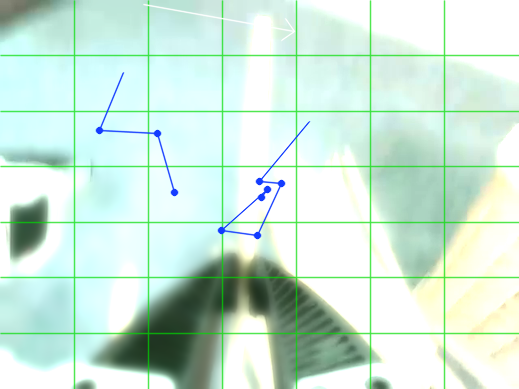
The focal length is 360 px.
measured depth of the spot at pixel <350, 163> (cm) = 34.7
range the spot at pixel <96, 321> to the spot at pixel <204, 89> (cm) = 26.9
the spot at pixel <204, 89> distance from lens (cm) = 42.3
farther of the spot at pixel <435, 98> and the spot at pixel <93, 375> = spot at pixel <435, 98>
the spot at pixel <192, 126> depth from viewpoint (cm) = 38.7
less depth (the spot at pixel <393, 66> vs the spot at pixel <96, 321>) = spot at pixel <96, 321>
